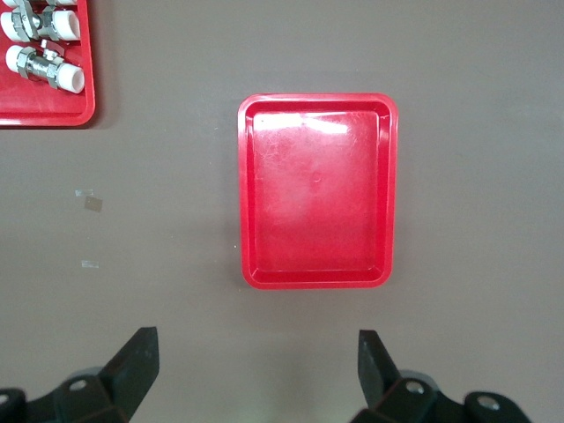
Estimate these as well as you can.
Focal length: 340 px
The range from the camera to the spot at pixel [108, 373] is 0.114 m.
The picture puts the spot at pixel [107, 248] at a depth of 0.614 m.
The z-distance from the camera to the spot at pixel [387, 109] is 0.556 m.
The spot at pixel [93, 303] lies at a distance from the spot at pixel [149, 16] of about 0.514 m.
